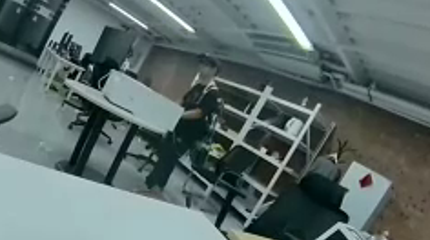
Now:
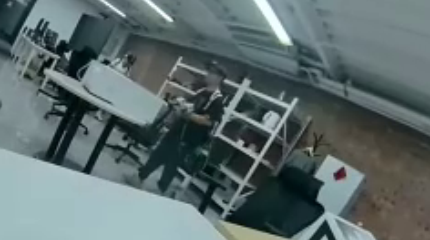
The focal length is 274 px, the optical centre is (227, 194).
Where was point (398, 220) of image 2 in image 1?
[427, 229]
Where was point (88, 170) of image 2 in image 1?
[109, 178]
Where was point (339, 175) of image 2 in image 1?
[365, 182]
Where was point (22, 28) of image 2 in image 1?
[48, 41]
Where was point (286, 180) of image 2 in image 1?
[310, 188]
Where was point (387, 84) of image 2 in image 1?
[412, 87]
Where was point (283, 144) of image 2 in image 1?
[307, 151]
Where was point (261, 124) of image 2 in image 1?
[284, 131]
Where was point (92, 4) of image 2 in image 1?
[114, 17]
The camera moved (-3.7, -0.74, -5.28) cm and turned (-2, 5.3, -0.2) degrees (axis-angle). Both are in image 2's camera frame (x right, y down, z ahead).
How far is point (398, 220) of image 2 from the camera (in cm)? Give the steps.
In image 1: (427, 229)
Lens distortion: too large to triangulate
Depth by eye ≈ 331.4 cm
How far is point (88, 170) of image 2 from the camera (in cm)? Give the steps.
In image 1: (109, 178)
Lens distortion: too large to triangulate
Depth by eye ≈ 247.7 cm
